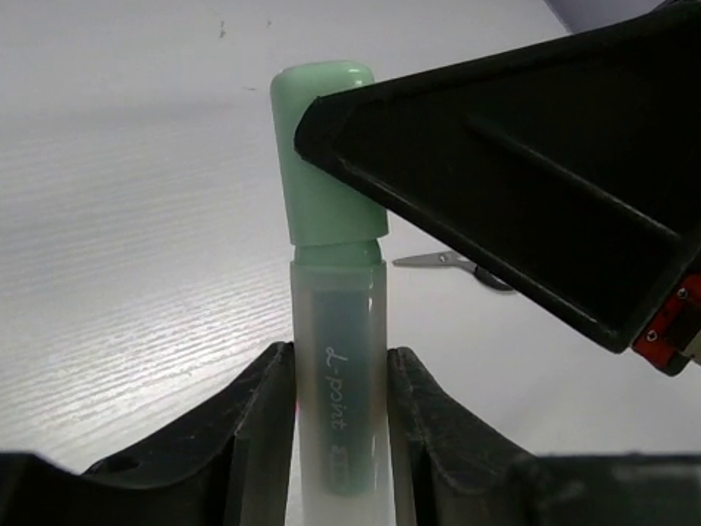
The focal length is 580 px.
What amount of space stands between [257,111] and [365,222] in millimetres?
292

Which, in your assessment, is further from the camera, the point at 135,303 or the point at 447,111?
the point at 135,303

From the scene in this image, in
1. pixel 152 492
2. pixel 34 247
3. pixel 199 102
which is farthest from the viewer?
pixel 199 102

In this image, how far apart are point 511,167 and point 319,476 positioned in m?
0.09

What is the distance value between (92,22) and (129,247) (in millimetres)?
167

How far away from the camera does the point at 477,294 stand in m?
0.41

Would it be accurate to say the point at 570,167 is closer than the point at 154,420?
Yes

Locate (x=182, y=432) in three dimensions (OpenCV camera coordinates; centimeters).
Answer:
(-2.6, 2.6, 8.9)

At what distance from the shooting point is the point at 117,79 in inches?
14.30

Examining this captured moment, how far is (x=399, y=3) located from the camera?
55.7 centimetres

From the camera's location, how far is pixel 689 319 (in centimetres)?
11.1

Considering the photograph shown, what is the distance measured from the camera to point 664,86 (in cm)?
10.9

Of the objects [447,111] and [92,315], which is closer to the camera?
[447,111]

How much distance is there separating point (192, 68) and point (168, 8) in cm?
5.7

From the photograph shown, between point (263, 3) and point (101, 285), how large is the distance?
0.28 meters

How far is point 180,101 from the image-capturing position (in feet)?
1.24

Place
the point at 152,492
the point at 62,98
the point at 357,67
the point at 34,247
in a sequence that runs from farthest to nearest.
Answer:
the point at 62,98
the point at 34,247
the point at 357,67
the point at 152,492

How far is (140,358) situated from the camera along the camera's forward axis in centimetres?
28.2

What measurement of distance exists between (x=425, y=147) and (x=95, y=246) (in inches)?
9.24

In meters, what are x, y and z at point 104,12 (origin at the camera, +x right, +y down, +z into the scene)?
(-0.160, -0.163, 0.386)

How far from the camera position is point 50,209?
30.1 centimetres

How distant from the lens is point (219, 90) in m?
0.40

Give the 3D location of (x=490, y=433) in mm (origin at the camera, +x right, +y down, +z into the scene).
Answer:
(21, 26, 86)
